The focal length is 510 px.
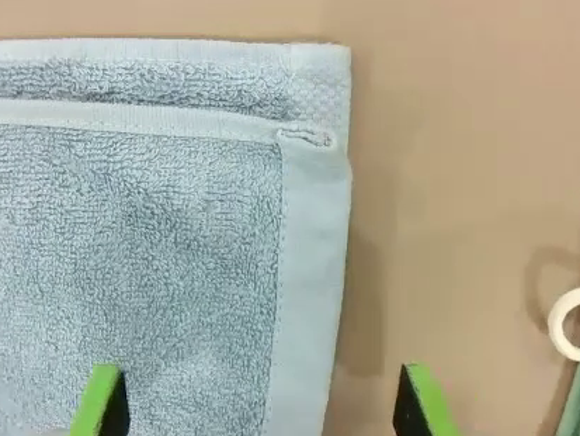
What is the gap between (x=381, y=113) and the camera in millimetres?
142

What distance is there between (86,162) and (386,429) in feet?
0.440

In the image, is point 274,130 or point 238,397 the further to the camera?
point 238,397

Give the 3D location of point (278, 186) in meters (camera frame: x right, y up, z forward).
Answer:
(-0.003, 0.009, 0.145)

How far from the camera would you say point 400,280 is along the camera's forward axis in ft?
0.505

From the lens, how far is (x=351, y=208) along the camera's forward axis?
0.148 metres

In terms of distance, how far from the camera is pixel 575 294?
14.4cm

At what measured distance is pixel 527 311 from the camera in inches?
6.21

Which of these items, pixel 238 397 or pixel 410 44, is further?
pixel 238 397

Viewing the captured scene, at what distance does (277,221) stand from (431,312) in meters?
0.058

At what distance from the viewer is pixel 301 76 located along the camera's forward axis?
138 mm

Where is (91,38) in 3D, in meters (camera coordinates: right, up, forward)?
(-0.057, 0.053, 0.134)

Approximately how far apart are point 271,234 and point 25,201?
0.078 m

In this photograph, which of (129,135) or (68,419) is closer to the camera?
(129,135)

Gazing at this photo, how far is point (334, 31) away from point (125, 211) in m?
0.080

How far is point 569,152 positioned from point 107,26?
0.146 m

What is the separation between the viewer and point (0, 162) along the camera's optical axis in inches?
5.56

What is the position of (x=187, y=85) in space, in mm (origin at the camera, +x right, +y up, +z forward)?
(-29, 38, 139)

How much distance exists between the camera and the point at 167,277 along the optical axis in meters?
0.152

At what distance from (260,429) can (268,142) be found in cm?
9.7

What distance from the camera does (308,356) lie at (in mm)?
159
